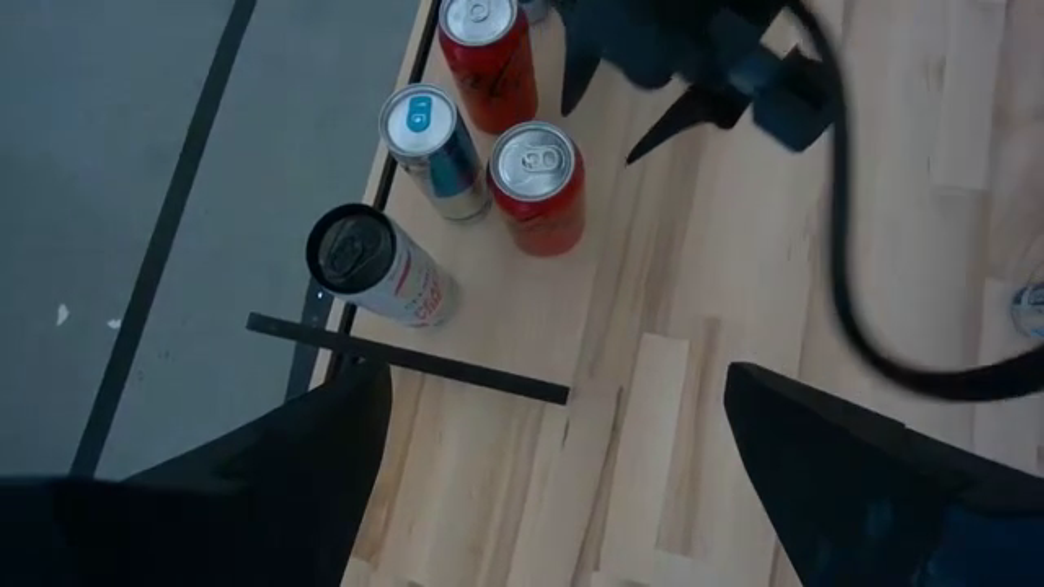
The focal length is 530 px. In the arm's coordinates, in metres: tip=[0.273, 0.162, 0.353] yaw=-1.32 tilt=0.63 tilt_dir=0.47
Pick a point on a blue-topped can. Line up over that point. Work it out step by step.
Blue-topped can: at (426, 132)
Going straight down, the gripper lands at: (606, 428)
Error right in the picture ≈ -0.103 m
Error up in the picture ≈ 0.179 m
Picture right, in the arm's axes = (cos(yaw), sin(yaw)) = (cos(-1.32), sin(-1.32)) = (0.248, -0.969)
Picture up, in the arm's axes = (-sin(yaw), cos(yaw)) = (0.969, 0.248)
Move = error right · picture right + error up · picture up = -0.103 · (0.248, -0.969) + 0.179 · (0.969, 0.248) = (0.148, 0.144) m
Goal = tip + move = (0.273, 0.162) + (0.148, 0.144) = (0.421, 0.306) m
Length of the move = √(0.148² + 0.144²) = 0.206 m
Already lined up (within 0.02 m)? 0.206 ≥ 0.02, so no
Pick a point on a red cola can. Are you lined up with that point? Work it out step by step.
Red cola can: at (491, 46)
Going straight down, the gripper lands at: (606, 428)
Error right in the picture ≈ -0.064 m
Error up in the picture ≈ 0.250 m
Picture right, in the arm's axes = (cos(yaw), sin(yaw)) = (cos(-1.32), sin(-1.32)) = (0.248, -0.969)
Picture up, in the arm's axes = (-sin(yaw), cos(yaw)) = (0.969, 0.248)
Move = error right · picture right + error up · picture up = -0.064 · (0.248, -0.969) + 0.250 · (0.969, 0.248) = (0.226, 0.124) m
Goal = tip + move = (0.273, 0.162) + (0.226, 0.124) = (0.499, 0.286) m
Length of the move = √(0.226² + 0.124²) = 0.258 m
Lined up (within 0.02 m)? 0.258 ≥ 0.02, so no
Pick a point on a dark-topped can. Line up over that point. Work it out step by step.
Dark-topped can: at (371, 266)
Going straight down, the gripper lands at: (606, 428)
Error right in the picture ≈ -0.125 m
Error up in the picture ≈ 0.085 m
Picture right, in the arm's axes = (cos(yaw), sin(yaw)) = (cos(-1.32), sin(-1.32)) = (0.248, -0.969)
Picture up, in the arm's axes = (-sin(yaw), cos(yaw)) = (0.969, 0.248)
Move = error right · picture right + error up · picture up = -0.125 · (0.248, -0.969) + 0.085 · (0.969, 0.248) = (0.051, 0.142) m
Goal = tip + move = (0.273, 0.162) + (0.051, 0.142) = (0.324, 0.304) m
Length of the move = √(0.051² + 0.142²) = 0.151 m
Already lined up (within 0.02 m)? 0.151 ≥ 0.02, so no
